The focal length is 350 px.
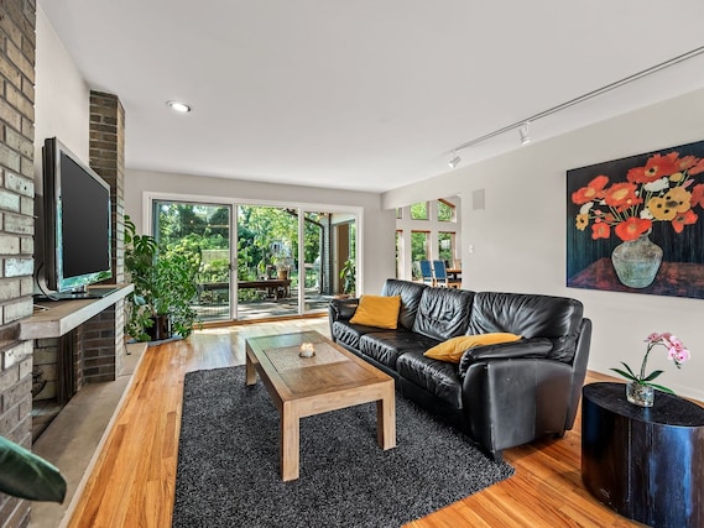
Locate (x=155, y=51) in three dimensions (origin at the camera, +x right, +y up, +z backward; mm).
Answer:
(-1221, 1323, -2178)

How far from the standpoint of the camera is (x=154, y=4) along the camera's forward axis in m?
1.77

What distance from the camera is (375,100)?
283 cm

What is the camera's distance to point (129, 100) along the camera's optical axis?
9.34 ft

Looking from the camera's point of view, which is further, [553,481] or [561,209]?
[561,209]

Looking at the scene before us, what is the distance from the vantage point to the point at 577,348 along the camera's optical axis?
209 centimetres

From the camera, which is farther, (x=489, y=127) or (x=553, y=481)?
(x=489, y=127)

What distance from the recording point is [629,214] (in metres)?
2.98

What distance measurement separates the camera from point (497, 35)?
1991 mm

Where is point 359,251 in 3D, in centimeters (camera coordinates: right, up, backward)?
(15, 24, -674)

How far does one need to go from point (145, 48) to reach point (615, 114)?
12.3 feet

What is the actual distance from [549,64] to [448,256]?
7.37 m

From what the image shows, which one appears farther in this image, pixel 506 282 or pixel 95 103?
pixel 506 282

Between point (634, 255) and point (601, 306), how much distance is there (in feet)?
1.83

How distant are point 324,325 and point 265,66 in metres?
4.01

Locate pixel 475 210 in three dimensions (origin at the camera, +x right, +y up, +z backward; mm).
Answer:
(1658, 712, -4631)

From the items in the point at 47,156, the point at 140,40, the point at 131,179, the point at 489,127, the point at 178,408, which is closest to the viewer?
the point at 47,156

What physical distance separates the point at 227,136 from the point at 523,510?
3.83 metres

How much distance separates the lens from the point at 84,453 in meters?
1.82

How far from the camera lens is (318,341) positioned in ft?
9.27

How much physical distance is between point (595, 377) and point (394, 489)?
2.59m

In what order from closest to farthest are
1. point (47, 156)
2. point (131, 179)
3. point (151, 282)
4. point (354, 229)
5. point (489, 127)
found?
point (47, 156), point (489, 127), point (151, 282), point (131, 179), point (354, 229)

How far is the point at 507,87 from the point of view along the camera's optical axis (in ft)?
8.50
